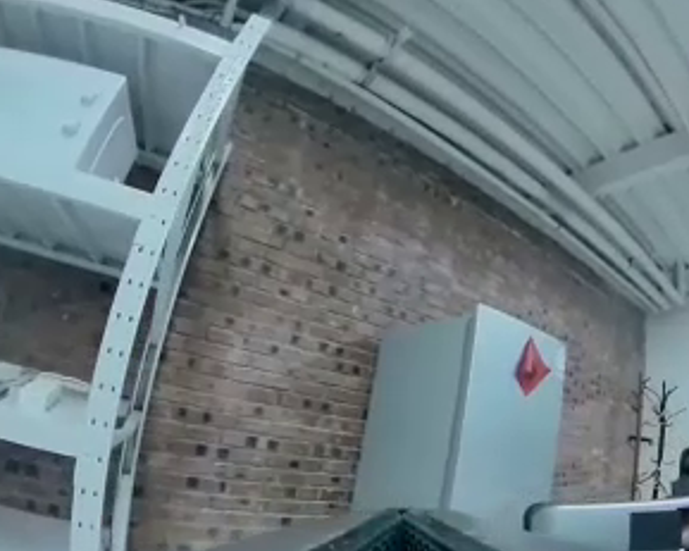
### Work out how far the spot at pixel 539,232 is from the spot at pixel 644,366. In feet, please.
About 6.6 feet

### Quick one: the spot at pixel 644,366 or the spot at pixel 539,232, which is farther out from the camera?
The spot at pixel 644,366

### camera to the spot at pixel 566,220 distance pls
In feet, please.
About 6.5 feet

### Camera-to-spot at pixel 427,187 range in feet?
About 6.1 feet

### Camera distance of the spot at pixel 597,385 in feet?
About 7.4 feet

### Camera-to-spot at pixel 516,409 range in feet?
About 3.2 feet

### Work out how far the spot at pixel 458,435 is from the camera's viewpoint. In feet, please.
About 2.9 feet

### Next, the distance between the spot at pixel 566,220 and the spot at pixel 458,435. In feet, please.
About 5.7 feet

